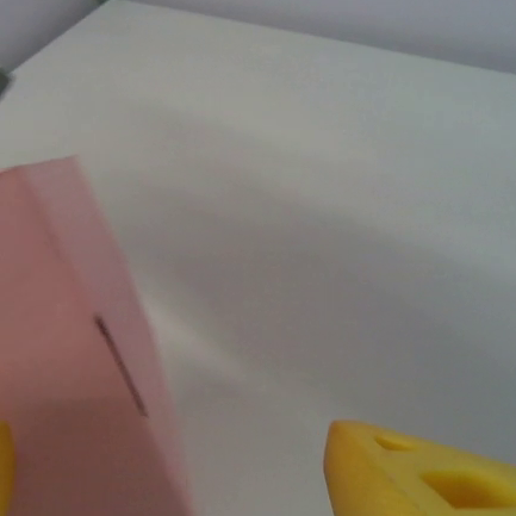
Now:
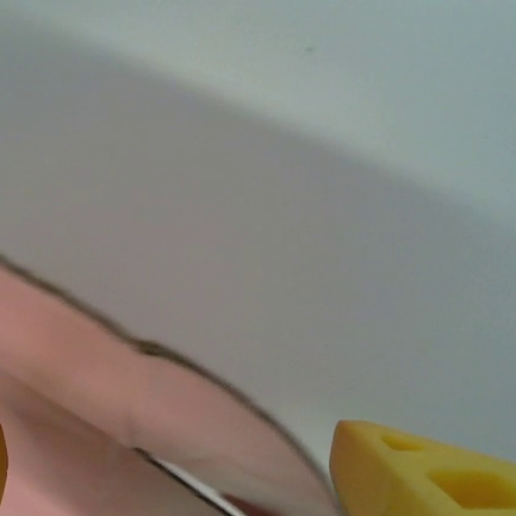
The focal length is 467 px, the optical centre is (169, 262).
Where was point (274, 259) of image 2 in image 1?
[356, 283]
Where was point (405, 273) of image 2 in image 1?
[439, 294]
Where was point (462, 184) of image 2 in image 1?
[482, 247]
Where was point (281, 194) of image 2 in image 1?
[363, 249]
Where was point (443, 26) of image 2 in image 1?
[475, 160]
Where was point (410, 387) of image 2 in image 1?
[438, 356]
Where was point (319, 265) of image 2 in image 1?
[384, 287]
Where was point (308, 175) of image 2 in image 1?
[380, 240]
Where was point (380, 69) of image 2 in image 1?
[431, 183]
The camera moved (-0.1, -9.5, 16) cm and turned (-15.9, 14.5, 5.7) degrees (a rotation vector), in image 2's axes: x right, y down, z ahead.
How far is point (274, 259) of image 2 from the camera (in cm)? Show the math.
In image 1: (356, 283)
Lens distortion: small
Without the rotation = (356, 283) rotated by (15.9, -14.5, -5.7) degrees = (227, 141)
Shift in y = 141 - 259 = -118 px
Pixels from centre = 141 - 262 = -121 px
Depth = (focal length × move down - pixels from centre × move ahead) / shift = (467 × (-9.5) - (-121) × 16) / (-118) = (-4436.5 - (-1936)) / (-118) = -2500.5 / (-118) = 21.2 cm
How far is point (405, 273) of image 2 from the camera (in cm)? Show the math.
In image 1: (439, 294)
Lens distortion: small
Without the rotation = (439, 294) rotated by (15.9, -14.5, -5.7) degrees = (299, 146)
Shift in y = 146 - 273 = -127 px
Pixels from centre = 146 - 262 = -116 px
Depth = (focal length × move down - pixels from centre × move ahead) / shift = (467 × (-9.5) - (-116) × 16) / (-127) = (-4436.5 - (-1856)) / (-127) = -2580.5 / (-127) = 20.3 cm
